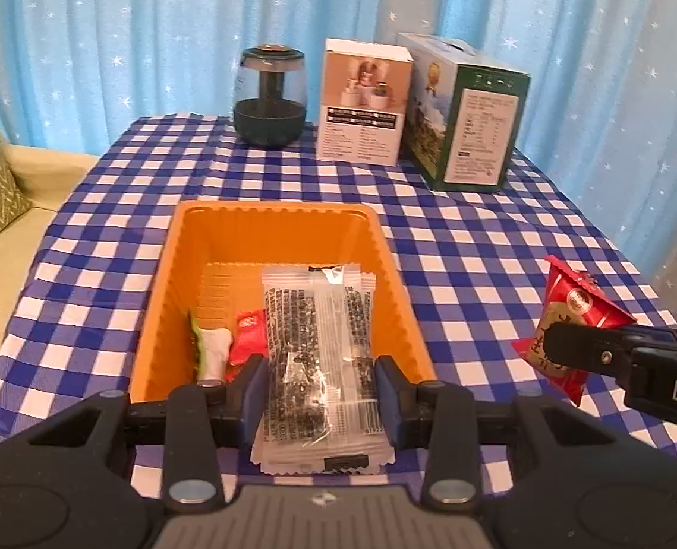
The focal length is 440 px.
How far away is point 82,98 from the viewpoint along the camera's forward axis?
1038 mm

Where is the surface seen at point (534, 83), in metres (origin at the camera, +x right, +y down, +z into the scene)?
(0.421, -0.403, 0.820)

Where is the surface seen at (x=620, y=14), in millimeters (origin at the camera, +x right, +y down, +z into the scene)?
(616, -550, 692)

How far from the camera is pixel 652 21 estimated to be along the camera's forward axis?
671 mm

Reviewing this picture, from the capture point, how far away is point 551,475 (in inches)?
2.42

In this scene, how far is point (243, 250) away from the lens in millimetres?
476

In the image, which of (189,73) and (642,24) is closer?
(642,24)

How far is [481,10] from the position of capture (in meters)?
0.772

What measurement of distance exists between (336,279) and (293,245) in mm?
310

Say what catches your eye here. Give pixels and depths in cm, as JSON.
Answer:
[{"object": "dark green round lamp-like jar", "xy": [270, 104], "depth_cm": 68.5}, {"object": "white carton", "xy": [364, 110], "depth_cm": 65.8}, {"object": "red-wrapped candy", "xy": [249, 336], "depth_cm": 37.5}, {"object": "white-and-green wrapper", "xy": [210, 348], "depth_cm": 35.8}, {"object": "blue-and-white checked tabletop", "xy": [482, 250], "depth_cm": 55.6}, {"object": "orange tray", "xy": [391, 276], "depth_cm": 39.9}]

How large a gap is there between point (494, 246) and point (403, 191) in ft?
0.536

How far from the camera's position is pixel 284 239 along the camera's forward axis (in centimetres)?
47.8

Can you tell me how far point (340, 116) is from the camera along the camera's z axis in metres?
0.665

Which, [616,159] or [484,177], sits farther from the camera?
[616,159]

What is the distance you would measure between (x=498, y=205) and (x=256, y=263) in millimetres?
390

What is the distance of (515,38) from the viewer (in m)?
0.765

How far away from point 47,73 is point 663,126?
1.634 metres

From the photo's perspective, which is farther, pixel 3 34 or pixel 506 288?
pixel 3 34
